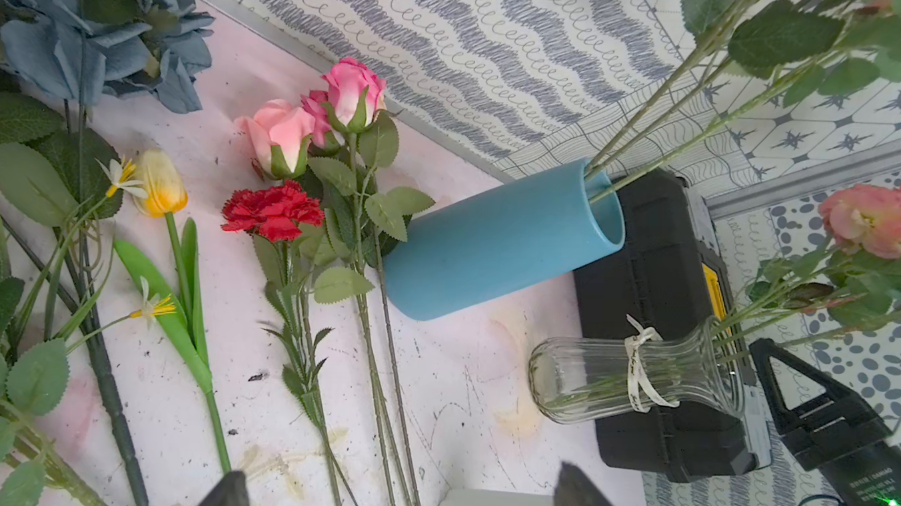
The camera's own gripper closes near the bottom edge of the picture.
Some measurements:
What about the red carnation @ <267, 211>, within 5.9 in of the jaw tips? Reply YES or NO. NO
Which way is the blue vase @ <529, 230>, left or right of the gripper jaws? right
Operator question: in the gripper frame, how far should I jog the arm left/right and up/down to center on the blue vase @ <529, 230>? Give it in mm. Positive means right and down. (97, 61)
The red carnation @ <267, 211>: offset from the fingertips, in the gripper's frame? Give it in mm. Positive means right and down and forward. (-96, 38, 231)
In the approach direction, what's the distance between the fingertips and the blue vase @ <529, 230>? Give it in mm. 248
